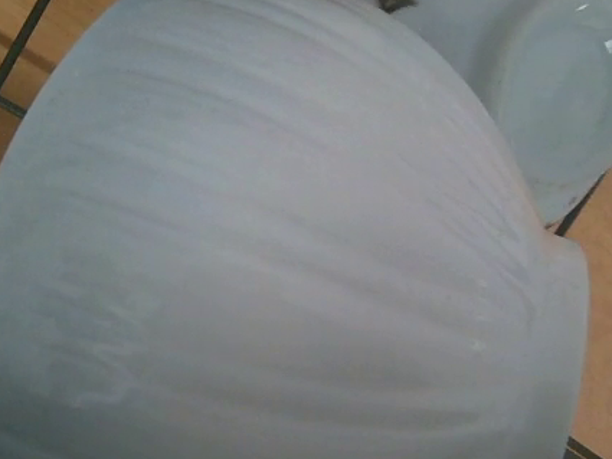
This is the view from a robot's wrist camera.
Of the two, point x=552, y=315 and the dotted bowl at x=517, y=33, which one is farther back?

the dotted bowl at x=517, y=33

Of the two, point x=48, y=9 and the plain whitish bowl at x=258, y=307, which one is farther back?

point x=48, y=9

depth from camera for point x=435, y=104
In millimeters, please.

74 mm

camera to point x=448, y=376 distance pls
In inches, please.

2.6 in

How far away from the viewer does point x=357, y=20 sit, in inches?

2.9 in

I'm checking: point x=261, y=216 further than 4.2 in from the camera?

no

